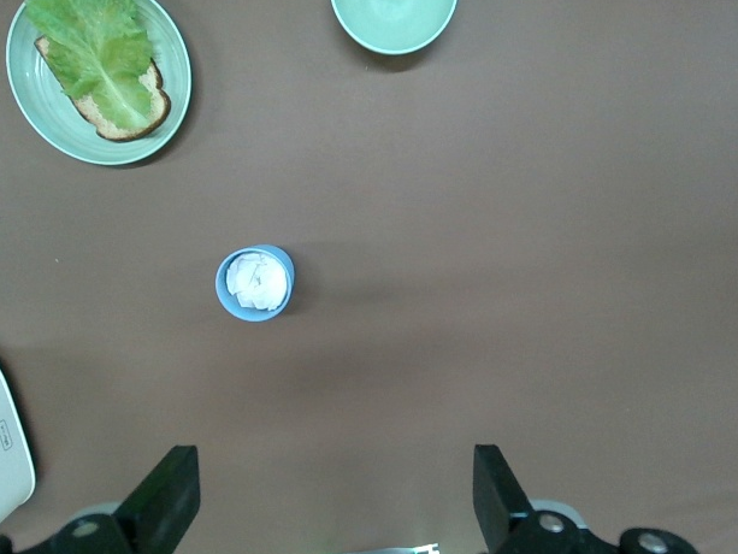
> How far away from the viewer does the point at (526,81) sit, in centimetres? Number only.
55.3
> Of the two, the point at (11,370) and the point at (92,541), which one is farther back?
point at (11,370)
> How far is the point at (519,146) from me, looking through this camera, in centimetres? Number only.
56.8
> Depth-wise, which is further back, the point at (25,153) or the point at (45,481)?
point at (45,481)
